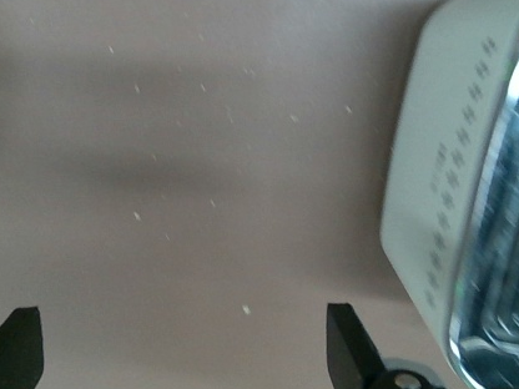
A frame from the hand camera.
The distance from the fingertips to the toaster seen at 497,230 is 184 mm.
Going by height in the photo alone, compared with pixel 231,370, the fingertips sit higher.
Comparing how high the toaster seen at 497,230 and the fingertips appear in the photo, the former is higher.
